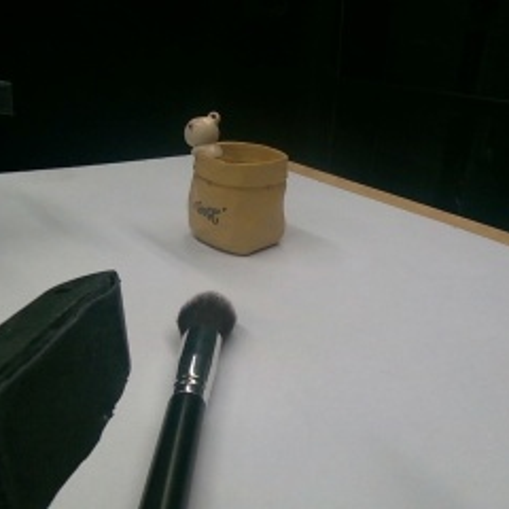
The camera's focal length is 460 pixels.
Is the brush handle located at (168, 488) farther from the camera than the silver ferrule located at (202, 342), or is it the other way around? silver ferrule
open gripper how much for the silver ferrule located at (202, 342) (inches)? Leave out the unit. 0.6
